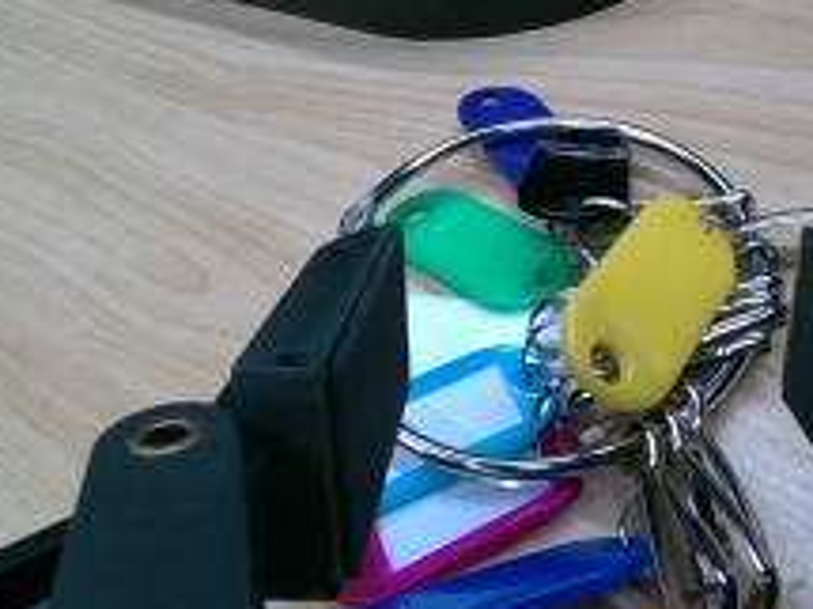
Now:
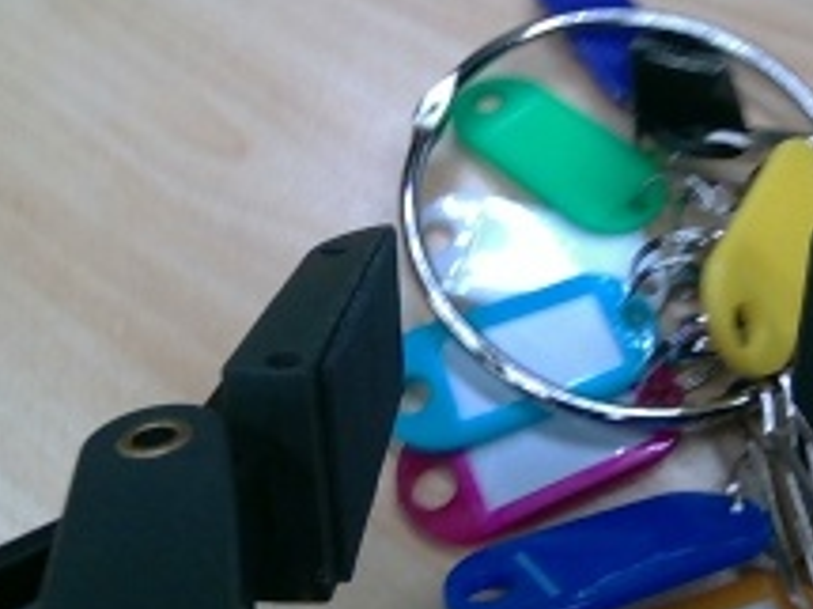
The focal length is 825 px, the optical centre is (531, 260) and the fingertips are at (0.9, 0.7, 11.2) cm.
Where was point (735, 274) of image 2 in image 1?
[593, 315]
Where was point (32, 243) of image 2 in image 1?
[24, 383]
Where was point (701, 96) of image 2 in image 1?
[594, 176]
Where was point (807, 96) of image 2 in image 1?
[707, 167]
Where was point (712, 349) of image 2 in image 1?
[591, 394]
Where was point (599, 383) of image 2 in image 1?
[499, 441]
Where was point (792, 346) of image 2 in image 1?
[672, 377]
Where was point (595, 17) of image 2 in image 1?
[507, 127]
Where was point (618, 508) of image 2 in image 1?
[517, 558]
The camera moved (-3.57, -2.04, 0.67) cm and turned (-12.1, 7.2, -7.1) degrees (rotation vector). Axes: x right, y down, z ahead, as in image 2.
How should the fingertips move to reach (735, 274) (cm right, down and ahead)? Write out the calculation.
Match in image 1: (593, 315)
Lens distortion: small
With the camera's turn undone = (593, 315) rotated by (12.1, -7.2, 7.1) degrees = (493, 141)
Parallax in x = 493 − 735 = -242 px
Pixels from centre = 493 − 531 = -38 px
Depth = (focal length × move right − pixels from centre × move ahead) ÷ parallax = (825 × (-3.57) − (-38) × 0.67) ÷ (-242) = (-2945.25 − (-25.46)) ÷ (-242) = -2919.79 ÷ (-242) = 12.1 cm
Right of the camera = (x − centre x) × depth ÷ focal length = (735 − 531) × 12.1 ÷ 825 = 3.0 cm
Down from the camera = (y − centre y) × depth ÷ focal length = (274 − 260) × 12.1 ÷ 825 = 0.2 cm
Offset = (right, down, depth) − fingertips = (3.0, 0.2, 12.1) − (0.9, 0.7, 11.2) = (2.1, -0.5, 0.9) cm
Between the fingers? maybe
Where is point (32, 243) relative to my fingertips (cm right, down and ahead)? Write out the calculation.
Match in image 1: (24, 383)
Lens distortion: small
With the camera's turn undone = (24, 383) rotated by (12.1, -7.2, 7.1) degrees = (-132, 135)
Parallax in x = -132 − 32 = -164 px
Pixels from centre = -132 − 531 = -663 px
Depth = (focal length × move right − pixels from centre × move ahead) ÷ parallax = (825 × (-3.57) − (-663) × 0.67) ÷ (-164) = (-2945.25 − (-444.21)) ÷ (-164) = -2501.04 ÷ (-164) = 15.3 cm
Right of the camera = (x − centre x) × depth ÷ focal length = (32 − 531) × 15.3 ÷ 825 = -9.3 cm
Down from the camera = (y − centre y) × depth ÷ focal length = (243 − 260) × 15.3 ÷ 825 = -0.3 cm
Offset = (right, down, depth) − fingertips = (-9.3, -0.3, 15.3) − (0.9, 0.7, 11.2) = (-10.2, -1.0, 4.1) cm
Between the fingers? no
